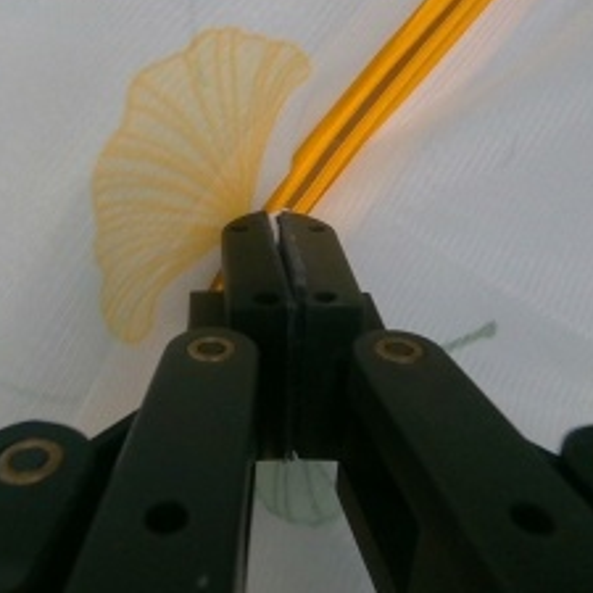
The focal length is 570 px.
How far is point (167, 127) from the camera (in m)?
0.116
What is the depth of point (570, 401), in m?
0.113
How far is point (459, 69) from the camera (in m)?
0.125
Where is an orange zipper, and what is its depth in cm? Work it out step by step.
Position in the image: (388, 80)
Endpoints: (370, 64), (406, 95)
Apparent size = √((406 − 370)² + (95 − 64)²) = 48 px
Actual size ≈ 1.0 cm
Distance from the camera = focal length × actual size ÷ apparent size = 570 × 1.0 ÷ 48 = 11.9 cm
